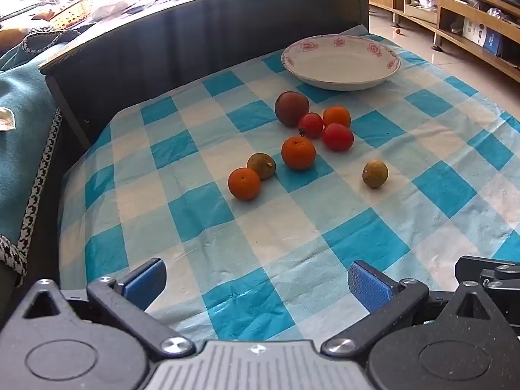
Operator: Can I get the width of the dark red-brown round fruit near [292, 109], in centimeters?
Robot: 3.7
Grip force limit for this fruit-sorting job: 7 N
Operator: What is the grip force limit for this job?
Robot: 7 N
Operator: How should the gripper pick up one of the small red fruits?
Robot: Gently, without squeezing hard
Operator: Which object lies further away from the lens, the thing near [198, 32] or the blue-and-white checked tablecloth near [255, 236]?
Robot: thing near [198, 32]
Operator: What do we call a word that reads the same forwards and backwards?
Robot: A word that reads the same both ways is called a palindrome.
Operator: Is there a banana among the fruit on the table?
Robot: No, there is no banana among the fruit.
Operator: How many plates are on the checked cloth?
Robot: There is one plate on the cloth.
